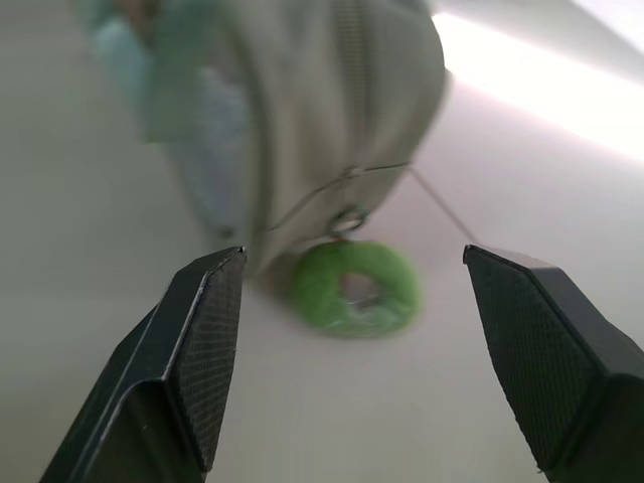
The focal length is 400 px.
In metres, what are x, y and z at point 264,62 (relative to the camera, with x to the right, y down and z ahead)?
(-0.015, -0.051, 0.113)

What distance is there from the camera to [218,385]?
75 millimetres

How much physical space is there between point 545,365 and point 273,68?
10.0 cm

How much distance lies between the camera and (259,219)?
157 millimetres

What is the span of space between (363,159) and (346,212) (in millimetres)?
35

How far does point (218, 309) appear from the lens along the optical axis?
0.254ft

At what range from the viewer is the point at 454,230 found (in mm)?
274

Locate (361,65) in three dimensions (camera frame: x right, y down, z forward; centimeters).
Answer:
(1.5, -5.9, 13.3)

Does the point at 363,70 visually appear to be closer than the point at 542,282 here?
No

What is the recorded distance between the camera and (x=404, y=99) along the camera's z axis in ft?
0.50

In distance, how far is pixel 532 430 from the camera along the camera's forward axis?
71 millimetres

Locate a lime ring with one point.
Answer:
(356, 286)

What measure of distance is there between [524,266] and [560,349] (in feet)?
0.06

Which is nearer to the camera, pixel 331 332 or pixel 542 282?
pixel 542 282

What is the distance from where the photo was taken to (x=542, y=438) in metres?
0.07

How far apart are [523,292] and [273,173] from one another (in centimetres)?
9.0

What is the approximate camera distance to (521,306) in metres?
0.07

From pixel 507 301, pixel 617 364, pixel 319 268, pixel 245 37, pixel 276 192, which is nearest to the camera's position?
pixel 617 364
